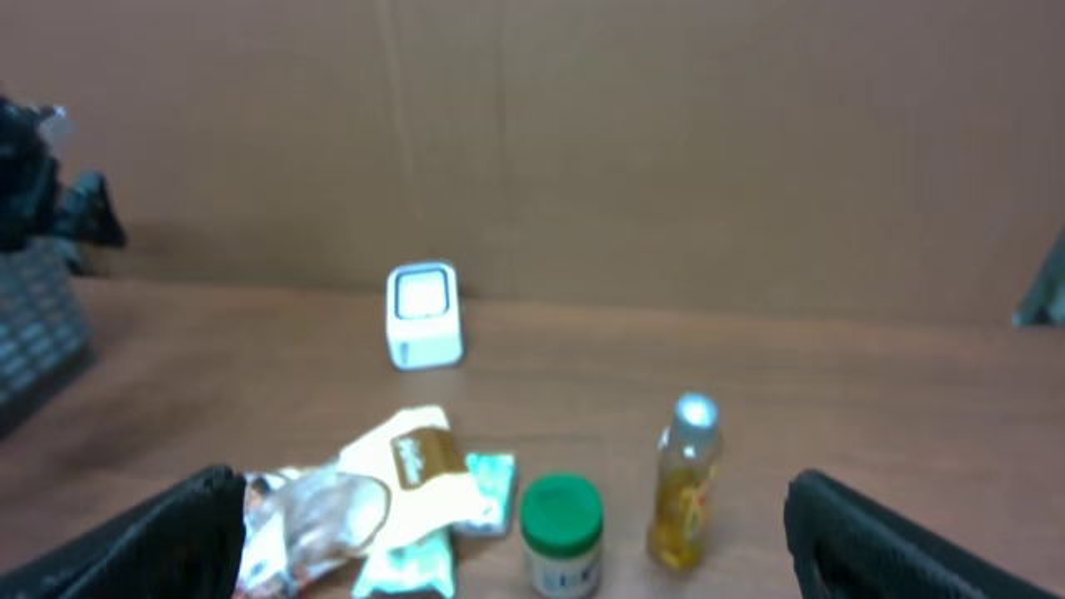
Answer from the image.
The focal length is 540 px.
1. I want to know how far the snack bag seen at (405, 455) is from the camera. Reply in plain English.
Roughly 50.2cm from the viewpoint.
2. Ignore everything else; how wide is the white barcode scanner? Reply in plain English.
It's about 9.2cm across.
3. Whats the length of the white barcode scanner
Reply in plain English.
Looks like 14.4cm.
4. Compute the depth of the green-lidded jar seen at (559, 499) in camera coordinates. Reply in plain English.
Roughly 41.7cm.
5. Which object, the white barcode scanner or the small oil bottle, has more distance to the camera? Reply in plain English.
Farther: the white barcode scanner
